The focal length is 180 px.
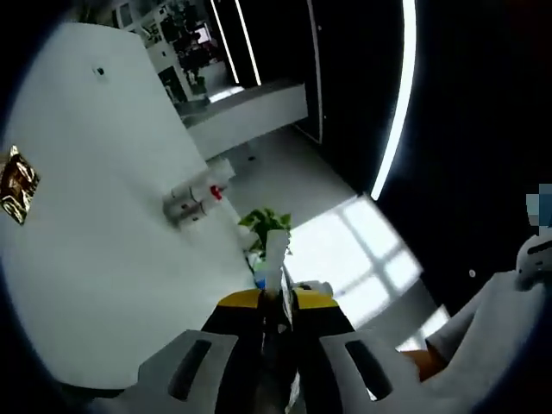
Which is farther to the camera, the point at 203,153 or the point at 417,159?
the point at 203,153

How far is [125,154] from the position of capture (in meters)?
0.26

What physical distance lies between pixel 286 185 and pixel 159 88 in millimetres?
2661

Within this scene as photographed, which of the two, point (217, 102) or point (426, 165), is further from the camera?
point (217, 102)

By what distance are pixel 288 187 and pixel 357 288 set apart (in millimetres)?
1976

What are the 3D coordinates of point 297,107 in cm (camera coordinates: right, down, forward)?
(31.6, -177.7, 291.4)

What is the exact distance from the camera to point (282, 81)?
2739 mm

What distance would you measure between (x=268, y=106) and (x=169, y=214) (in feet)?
9.42

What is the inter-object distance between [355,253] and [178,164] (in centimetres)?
249.7

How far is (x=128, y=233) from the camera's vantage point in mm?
207

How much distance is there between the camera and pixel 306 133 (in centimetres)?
385.5

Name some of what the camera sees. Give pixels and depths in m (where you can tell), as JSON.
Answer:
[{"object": "red valve", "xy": [216, 192], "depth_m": 0.424}, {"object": "gold sticker", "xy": [15, 185]}, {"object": "green plant", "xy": [266, 222], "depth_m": 1.156}, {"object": "white sleeve", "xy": [492, 319]}, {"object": "big white wall", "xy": [103, 224]}]

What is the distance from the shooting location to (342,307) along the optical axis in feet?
6.75

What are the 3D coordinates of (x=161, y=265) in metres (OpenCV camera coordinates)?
(-0.206, 0.102, 0.262)

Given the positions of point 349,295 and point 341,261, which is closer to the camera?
point 349,295

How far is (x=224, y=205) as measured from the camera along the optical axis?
1.24 meters

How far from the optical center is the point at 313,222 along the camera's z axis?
9.208 feet

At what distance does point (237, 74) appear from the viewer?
485.6cm
